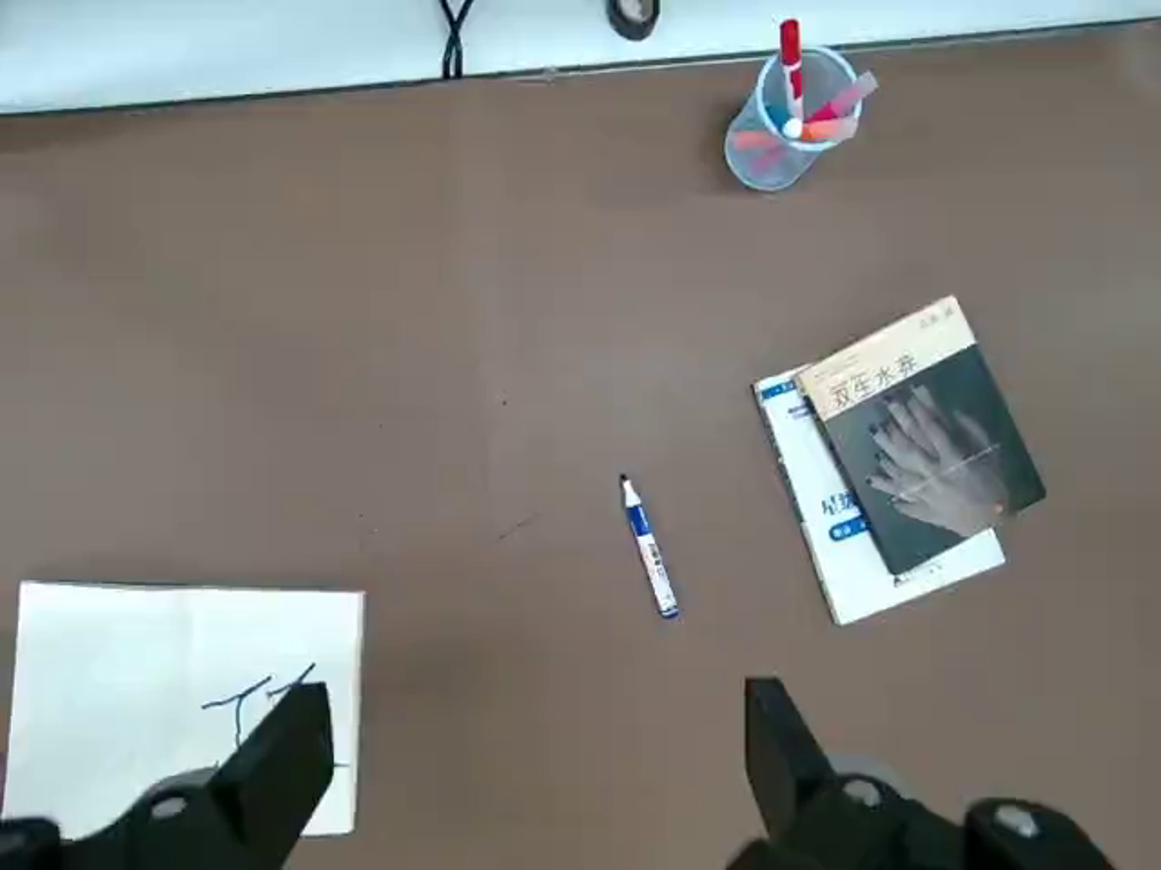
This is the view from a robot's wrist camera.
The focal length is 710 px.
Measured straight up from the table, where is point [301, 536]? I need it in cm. Its height is 0.0 cm.
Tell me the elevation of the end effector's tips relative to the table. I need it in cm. The drop is 48.5 cm.
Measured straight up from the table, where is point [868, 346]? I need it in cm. Its height is 3.1 cm.
